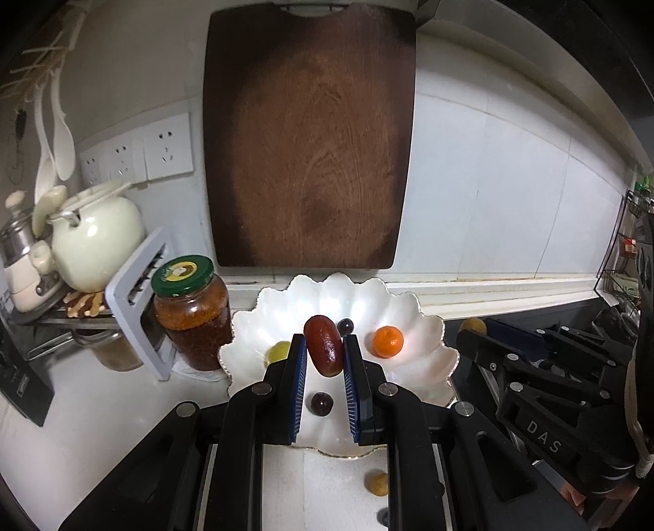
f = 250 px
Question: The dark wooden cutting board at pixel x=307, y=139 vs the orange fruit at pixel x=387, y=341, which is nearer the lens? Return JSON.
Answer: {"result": "dark wooden cutting board"}

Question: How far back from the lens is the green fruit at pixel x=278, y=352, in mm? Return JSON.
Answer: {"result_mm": 291}

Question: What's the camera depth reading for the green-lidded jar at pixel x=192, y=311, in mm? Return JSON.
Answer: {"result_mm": 257}

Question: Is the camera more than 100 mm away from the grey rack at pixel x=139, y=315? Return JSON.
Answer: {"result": true}

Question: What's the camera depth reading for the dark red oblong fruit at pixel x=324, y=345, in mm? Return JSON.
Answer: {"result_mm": 116}

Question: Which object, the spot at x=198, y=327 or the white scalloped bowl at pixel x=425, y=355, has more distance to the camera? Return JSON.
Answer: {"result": "white scalloped bowl at pixel x=425, y=355"}

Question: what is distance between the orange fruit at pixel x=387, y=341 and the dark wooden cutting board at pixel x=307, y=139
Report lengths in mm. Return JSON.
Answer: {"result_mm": 281}

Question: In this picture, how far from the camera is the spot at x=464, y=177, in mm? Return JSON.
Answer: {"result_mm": 330}

